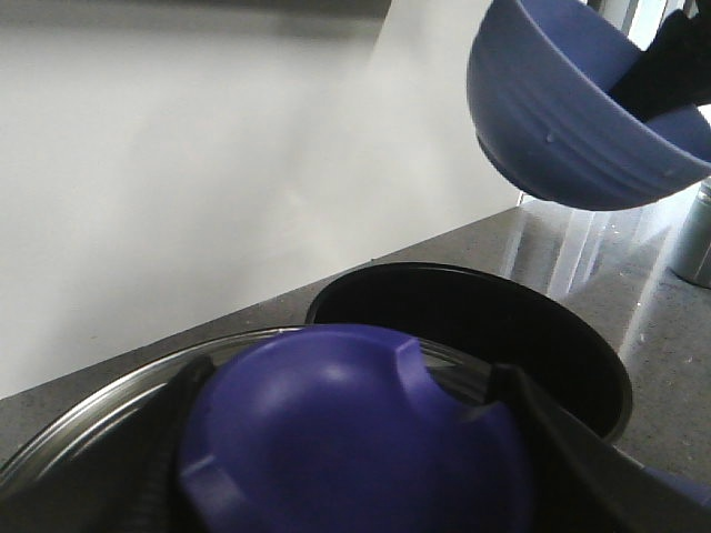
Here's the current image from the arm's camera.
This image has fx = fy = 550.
1. Which is closer to the camera if you compare the pot at 468,332 and the point at 230,450? Don't guess: give unknown if it isn't shown.
The point at 230,450.
2. Find the lighter blue bowl. Give the pixel, then the depth in mm. Don't guess: give unknown if it isn't shown.
578,106, 235 millimetres
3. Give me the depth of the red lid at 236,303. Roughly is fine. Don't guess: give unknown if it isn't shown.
unknown
